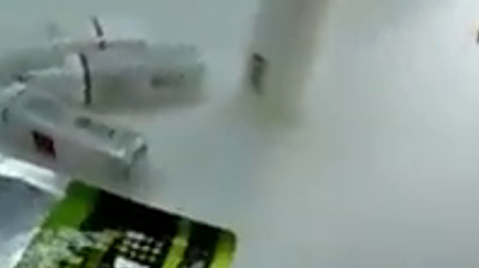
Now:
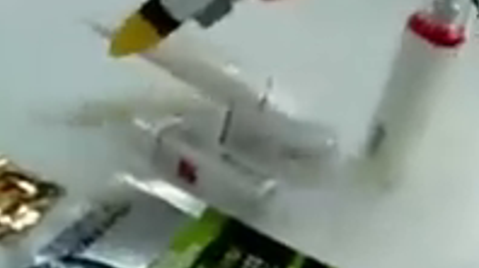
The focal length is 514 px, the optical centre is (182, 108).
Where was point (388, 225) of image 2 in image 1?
[283, 168]
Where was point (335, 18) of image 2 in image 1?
out of view
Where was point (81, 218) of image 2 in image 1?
out of view
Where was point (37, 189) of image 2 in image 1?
out of view
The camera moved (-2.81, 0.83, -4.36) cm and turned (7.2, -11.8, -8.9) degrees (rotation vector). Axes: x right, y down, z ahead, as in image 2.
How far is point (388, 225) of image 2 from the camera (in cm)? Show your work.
Match in image 1: (283, 168)
Lens distortion: too large to triangulate
Depth ≈ 33.6 cm
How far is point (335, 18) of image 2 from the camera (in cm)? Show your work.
Match in image 1: out of view, so can't triangulate
Depth ≈ 67.3 cm
